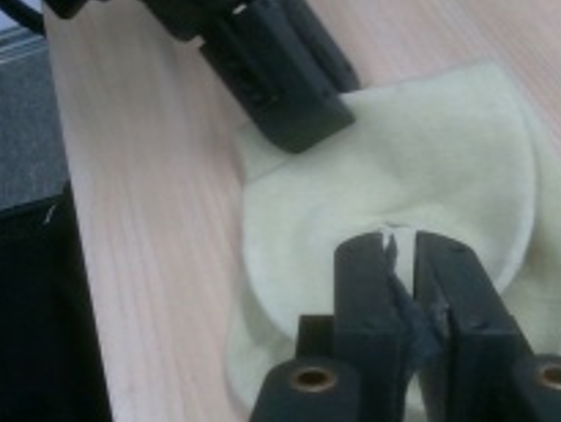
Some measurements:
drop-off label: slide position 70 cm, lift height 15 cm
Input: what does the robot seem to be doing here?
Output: it looks like it's handling or folding a piece of fabric on a table.
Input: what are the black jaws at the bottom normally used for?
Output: gripping and holding things
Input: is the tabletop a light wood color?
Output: yes, it is
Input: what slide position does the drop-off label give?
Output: the label gives a slide position of 70 cm.
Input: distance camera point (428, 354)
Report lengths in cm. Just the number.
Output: 7.1
